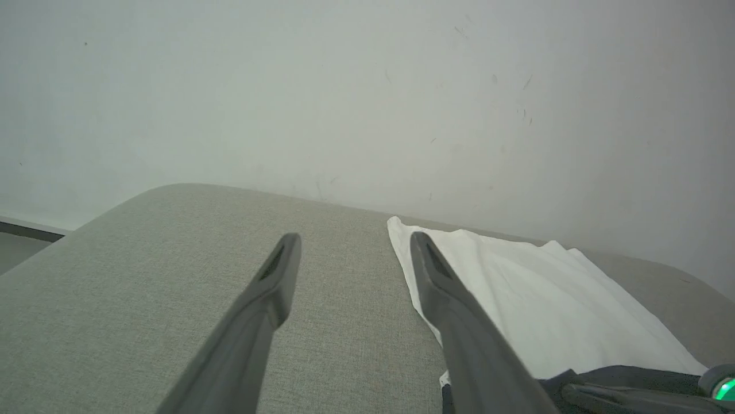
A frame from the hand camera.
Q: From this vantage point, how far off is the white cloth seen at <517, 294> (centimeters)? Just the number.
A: 34.8
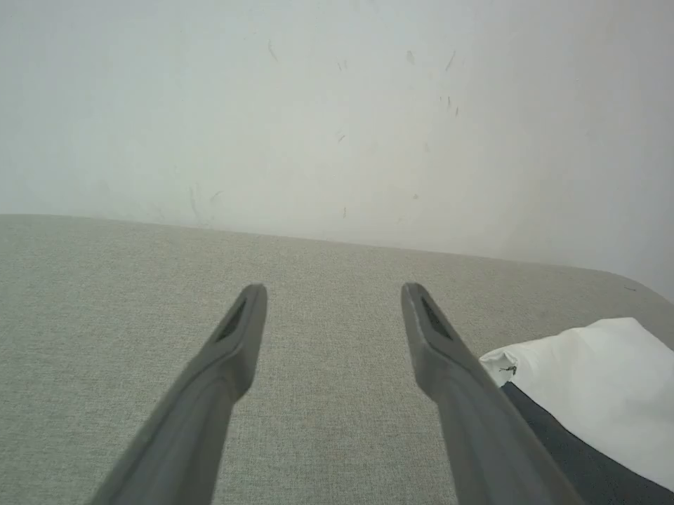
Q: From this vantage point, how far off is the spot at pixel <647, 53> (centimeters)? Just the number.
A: 51.9
